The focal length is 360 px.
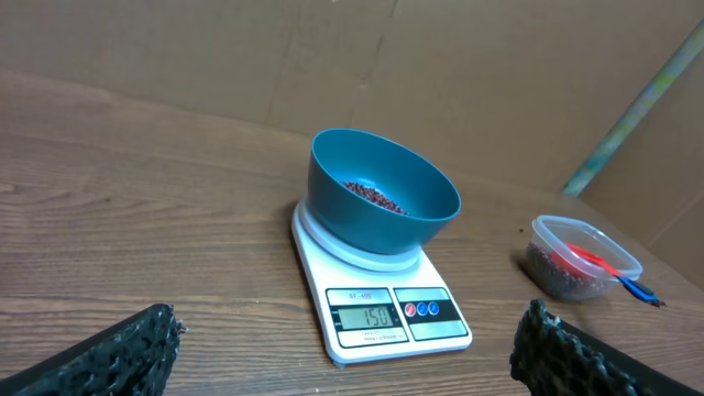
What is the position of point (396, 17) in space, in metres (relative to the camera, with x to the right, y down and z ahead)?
(0.070, -0.294, 0.576)

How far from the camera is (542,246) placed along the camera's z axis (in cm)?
49.3

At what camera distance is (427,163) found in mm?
432

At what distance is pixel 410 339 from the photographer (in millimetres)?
311

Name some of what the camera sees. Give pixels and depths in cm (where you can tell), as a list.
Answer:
- blue bowl (378, 204)
- white scale (378, 314): 31.9 cm

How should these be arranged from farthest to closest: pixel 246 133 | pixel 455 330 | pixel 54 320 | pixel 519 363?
1. pixel 246 133
2. pixel 455 330
3. pixel 54 320
4. pixel 519 363

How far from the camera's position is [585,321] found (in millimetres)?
475

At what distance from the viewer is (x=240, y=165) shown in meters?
0.47

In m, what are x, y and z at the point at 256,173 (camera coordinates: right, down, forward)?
(-0.127, -0.033, 0.470)

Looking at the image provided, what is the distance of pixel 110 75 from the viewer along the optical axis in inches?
19.53

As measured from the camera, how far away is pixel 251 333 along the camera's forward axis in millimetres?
274

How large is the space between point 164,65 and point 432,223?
446mm

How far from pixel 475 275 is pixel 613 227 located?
678mm

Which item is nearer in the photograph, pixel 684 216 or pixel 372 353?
pixel 372 353

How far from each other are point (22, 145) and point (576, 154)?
1.07 metres

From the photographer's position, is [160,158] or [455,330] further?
[160,158]

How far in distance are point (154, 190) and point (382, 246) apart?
0.790ft

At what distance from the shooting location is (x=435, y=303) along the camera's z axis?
0.36 metres
